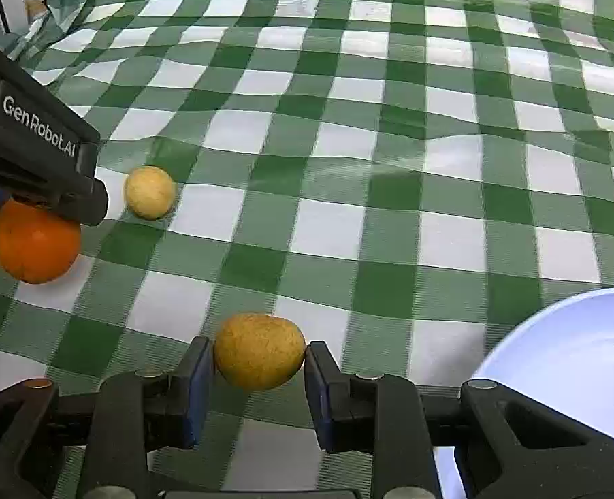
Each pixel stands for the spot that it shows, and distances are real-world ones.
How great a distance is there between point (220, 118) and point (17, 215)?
146mm

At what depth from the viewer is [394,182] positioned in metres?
0.260

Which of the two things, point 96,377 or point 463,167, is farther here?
point 463,167

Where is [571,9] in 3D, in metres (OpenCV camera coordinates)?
(0.237, -0.205, 0.367)

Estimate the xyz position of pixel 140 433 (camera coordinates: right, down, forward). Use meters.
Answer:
(-0.025, 0.029, 0.072)

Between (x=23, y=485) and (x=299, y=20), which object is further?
(x=299, y=20)

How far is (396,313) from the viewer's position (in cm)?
22.0

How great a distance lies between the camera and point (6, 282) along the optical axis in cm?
21.8

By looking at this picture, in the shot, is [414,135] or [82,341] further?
[414,135]

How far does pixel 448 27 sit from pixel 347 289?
24.6 centimetres

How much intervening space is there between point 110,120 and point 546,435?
291 mm

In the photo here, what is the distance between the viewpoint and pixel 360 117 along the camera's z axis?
0.292 meters

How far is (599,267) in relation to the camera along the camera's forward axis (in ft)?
0.731

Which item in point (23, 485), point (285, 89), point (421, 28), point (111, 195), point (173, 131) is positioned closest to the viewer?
point (23, 485)

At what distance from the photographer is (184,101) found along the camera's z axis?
302 mm

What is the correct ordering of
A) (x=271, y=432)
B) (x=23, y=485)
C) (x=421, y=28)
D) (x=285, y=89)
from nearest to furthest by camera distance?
(x=23, y=485), (x=271, y=432), (x=285, y=89), (x=421, y=28)

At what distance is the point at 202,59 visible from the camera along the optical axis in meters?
0.337

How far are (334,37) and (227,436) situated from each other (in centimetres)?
28.5

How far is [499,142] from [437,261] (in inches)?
3.67

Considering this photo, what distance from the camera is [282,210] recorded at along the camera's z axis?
25.3 cm

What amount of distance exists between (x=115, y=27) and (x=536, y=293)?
0.373m

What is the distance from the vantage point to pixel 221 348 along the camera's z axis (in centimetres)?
13.6

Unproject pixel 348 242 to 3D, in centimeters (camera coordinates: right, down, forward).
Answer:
(2.0, -0.3, 24.2)
